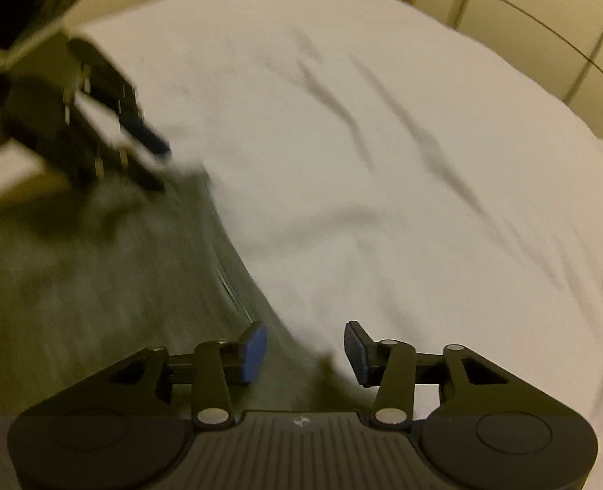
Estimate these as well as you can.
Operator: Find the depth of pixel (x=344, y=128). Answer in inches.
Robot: 10.9 in
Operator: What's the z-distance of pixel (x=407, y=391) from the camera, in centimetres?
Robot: 6.4 cm
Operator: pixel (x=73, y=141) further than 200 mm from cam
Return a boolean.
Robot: false
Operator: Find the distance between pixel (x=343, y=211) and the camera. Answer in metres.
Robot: 0.230 m
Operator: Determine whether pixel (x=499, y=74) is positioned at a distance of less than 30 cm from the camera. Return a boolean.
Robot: false
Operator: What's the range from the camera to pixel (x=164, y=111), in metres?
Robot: 0.273 m
